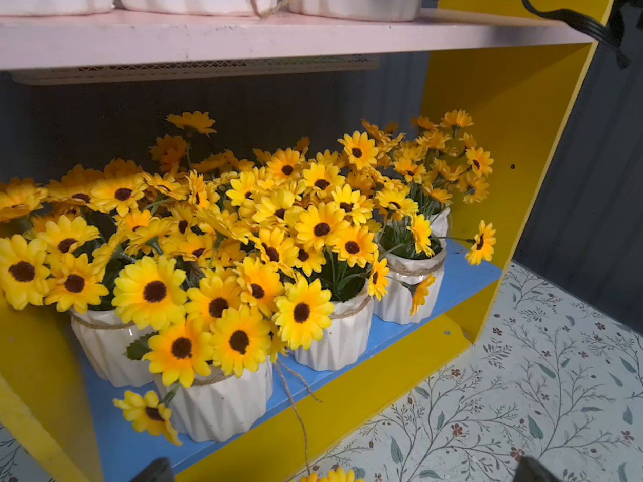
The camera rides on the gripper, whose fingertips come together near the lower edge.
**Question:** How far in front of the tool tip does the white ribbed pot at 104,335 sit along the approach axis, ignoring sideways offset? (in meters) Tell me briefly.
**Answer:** 0.162 metres more.

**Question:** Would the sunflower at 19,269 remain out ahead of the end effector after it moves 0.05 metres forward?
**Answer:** Yep.

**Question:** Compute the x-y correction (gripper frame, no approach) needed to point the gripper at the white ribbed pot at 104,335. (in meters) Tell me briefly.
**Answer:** It's 0.188 metres left and 0.073 metres down.

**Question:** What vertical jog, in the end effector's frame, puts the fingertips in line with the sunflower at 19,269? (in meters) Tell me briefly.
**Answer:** Jog 0.005 metres up.

